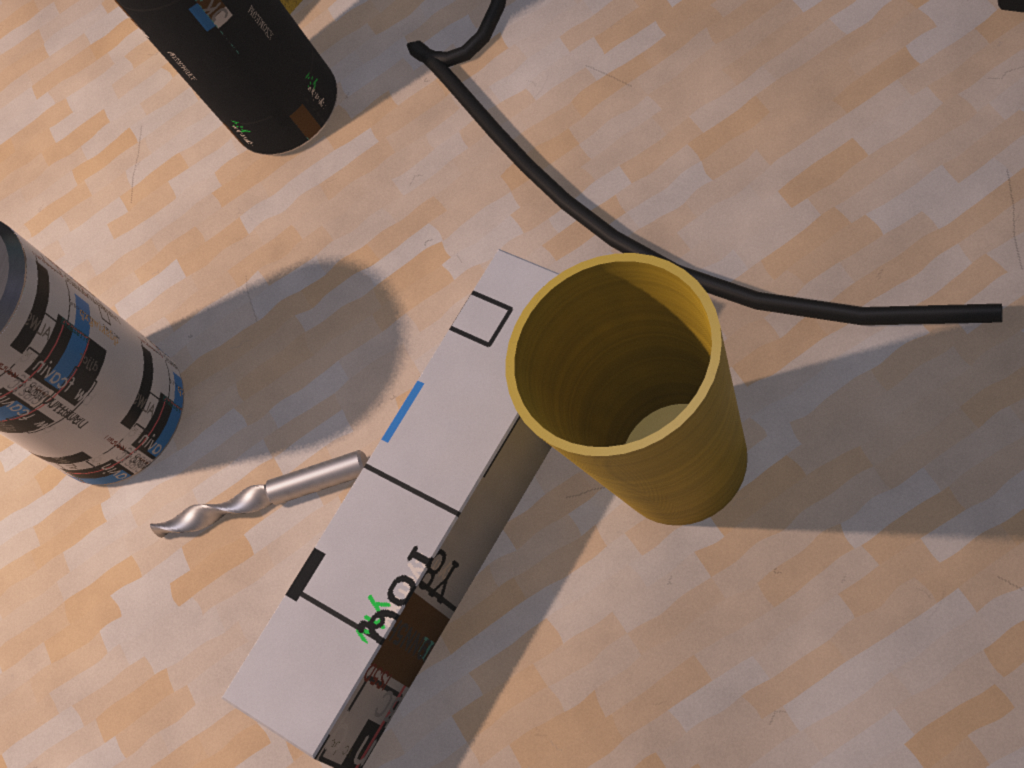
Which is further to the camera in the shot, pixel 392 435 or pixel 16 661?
pixel 16 661

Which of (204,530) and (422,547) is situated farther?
(204,530)

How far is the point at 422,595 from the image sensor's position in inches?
21.68

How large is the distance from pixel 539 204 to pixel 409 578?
0.583 feet

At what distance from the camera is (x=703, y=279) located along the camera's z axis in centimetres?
59.2

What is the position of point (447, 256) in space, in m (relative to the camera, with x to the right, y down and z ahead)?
(-0.027, -0.053, 0.644)

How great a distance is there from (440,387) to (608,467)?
10.7 cm

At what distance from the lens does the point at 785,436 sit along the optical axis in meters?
0.562

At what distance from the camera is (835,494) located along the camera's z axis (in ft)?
1.795

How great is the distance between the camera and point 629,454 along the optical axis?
473 mm

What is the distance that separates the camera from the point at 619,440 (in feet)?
1.879

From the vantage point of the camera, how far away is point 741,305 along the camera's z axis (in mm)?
590

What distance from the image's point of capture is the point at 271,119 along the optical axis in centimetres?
66.8

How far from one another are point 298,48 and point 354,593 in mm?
247

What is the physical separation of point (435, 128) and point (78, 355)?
188 mm

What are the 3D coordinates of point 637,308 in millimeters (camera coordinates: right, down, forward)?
(43, -26, 523)

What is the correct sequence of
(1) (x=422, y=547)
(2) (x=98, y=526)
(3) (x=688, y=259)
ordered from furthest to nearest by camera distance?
(2) (x=98, y=526) > (3) (x=688, y=259) > (1) (x=422, y=547)
